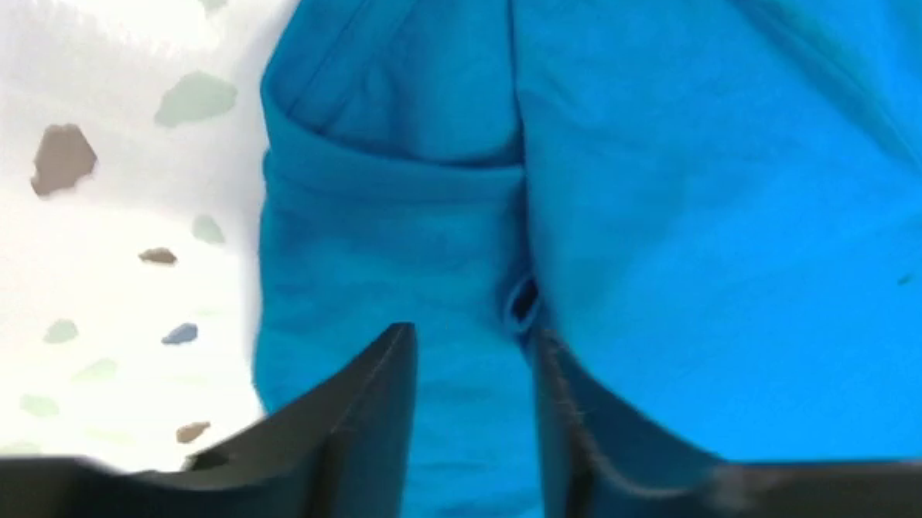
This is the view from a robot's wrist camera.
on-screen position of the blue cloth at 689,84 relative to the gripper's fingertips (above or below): above
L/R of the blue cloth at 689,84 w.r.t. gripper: right
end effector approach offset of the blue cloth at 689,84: 7.1 cm
